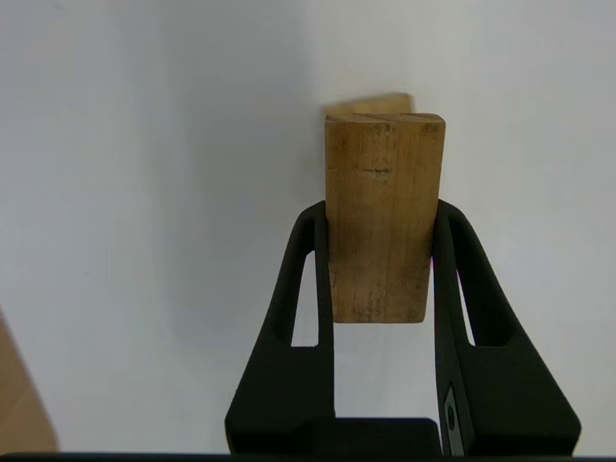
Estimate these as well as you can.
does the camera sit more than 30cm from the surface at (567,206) nope
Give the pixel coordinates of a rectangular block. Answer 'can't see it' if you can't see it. (384,217)
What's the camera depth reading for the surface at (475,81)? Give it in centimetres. 19.2cm
